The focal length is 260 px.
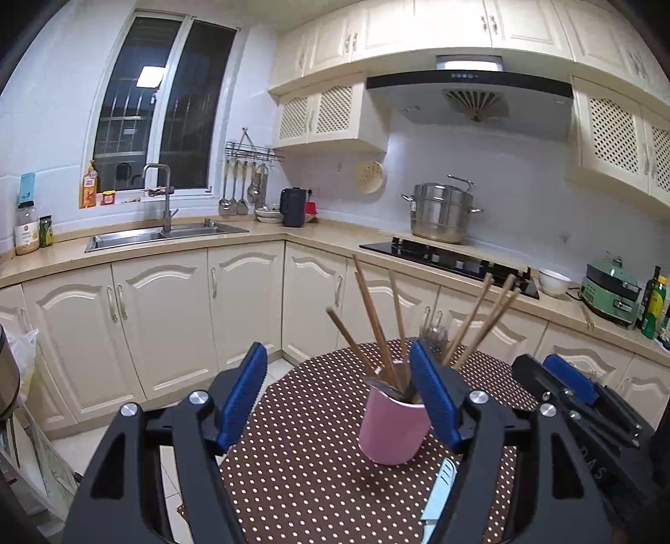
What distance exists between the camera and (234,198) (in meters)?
1.446

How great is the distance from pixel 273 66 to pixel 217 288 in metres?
1.518

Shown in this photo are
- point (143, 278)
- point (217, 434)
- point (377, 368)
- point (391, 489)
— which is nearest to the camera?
point (217, 434)

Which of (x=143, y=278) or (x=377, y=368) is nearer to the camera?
(x=377, y=368)

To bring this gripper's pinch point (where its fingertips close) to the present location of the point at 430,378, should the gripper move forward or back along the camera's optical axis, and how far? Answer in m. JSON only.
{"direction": "back", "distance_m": 0.040}

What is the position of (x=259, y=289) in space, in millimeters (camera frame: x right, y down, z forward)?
(-363, 42, 1175)

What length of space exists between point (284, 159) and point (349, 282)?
1133 mm

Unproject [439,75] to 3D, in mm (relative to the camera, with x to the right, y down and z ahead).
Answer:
(375, -756, 669)

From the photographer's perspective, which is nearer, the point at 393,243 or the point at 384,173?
the point at 393,243

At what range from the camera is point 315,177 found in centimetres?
171.8

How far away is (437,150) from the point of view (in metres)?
1.174

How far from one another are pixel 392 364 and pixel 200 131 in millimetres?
1608

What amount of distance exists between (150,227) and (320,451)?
4.400ft

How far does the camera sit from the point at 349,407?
32.6 centimetres

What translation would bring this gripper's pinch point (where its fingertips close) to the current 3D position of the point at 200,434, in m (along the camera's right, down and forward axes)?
(-0.039, 0.010, -0.073)

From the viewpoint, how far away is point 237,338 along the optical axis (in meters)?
1.139

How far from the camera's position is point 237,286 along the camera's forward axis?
1.067 m

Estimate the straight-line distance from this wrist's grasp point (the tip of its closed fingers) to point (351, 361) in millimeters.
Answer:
326

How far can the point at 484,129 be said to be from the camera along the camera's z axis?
0.983 m

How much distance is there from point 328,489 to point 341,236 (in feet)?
3.745

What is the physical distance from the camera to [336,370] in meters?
0.408

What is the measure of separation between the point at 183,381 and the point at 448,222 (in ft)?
4.301

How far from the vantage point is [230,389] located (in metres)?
0.081

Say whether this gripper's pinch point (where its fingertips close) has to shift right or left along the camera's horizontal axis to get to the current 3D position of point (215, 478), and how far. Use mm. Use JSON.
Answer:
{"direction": "left", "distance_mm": 30}

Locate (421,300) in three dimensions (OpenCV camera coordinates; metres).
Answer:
(0.284, 0.067, 0.837)

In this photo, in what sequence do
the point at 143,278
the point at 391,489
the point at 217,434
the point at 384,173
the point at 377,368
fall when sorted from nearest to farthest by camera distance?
the point at 217,434 < the point at 391,489 < the point at 377,368 < the point at 143,278 < the point at 384,173

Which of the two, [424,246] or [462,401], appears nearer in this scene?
[462,401]
